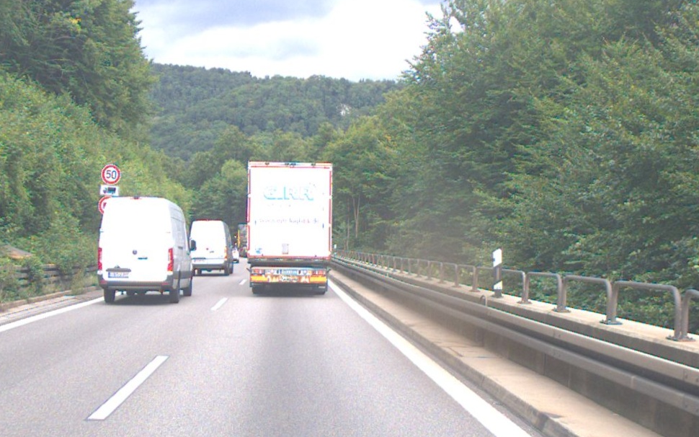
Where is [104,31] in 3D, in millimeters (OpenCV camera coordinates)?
(-16306, -11841, 77039)

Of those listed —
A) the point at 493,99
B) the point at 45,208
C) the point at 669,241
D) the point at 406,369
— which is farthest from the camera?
the point at 493,99

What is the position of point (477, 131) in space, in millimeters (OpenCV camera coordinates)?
(6872, -4455, 62964)

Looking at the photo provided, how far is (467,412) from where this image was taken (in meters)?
11.2

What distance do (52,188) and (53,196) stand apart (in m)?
0.79

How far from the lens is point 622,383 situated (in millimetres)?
10096

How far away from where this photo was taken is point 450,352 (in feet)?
53.2

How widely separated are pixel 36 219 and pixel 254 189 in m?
7.85

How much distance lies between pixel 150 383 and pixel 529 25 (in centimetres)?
5067

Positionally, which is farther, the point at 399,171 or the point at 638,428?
the point at 399,171

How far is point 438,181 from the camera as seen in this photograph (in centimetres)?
5949

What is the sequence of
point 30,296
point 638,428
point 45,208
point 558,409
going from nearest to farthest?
point 638,428 < point 558,409 < point 30,296 < point 45,208

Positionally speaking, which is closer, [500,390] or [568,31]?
[500,390]

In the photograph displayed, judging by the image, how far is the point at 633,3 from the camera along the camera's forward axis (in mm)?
50073

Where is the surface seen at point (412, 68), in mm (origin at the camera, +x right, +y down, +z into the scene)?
(4203, -9506, 78068)

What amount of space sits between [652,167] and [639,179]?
1379mm

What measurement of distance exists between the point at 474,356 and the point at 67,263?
21.3 m

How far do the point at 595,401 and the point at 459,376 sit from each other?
3.20m

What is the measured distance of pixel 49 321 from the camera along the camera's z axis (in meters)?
23.0

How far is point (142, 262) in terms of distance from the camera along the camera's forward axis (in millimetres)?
28278

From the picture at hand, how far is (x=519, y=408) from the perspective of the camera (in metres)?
11.1

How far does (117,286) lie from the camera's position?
92.3 feet

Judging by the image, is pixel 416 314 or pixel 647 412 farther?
pixel 416 314
